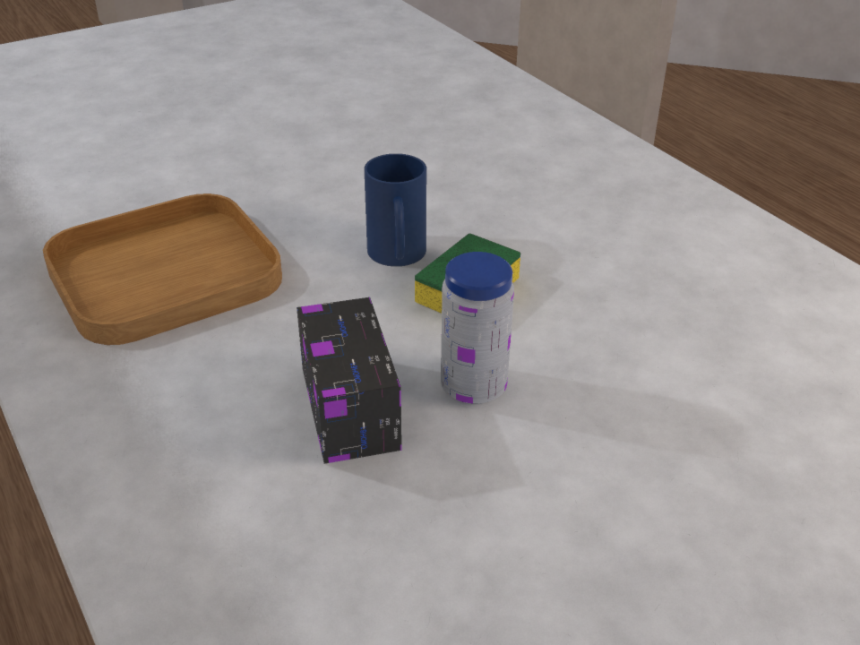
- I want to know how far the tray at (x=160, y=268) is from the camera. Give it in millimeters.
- Roughly 1082 millimeters.
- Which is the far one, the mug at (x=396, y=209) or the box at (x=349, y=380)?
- The mug is further.
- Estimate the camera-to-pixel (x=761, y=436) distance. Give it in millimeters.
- About 879 millimeters from the camera.
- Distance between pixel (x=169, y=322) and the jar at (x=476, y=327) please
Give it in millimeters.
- ~342 millimeters
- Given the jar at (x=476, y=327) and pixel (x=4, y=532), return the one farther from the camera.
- The more distant is pixel (x=4, y=532).
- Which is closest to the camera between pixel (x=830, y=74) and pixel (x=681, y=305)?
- Looks like pixel (x=681, y=305).
